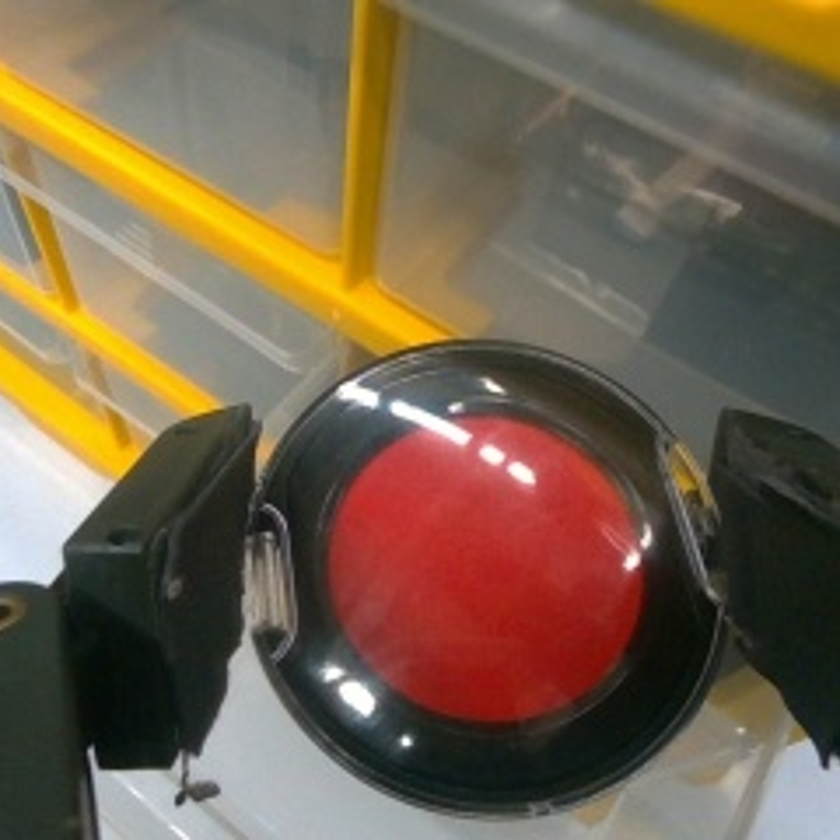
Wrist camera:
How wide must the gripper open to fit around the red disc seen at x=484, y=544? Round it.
3 centimeters

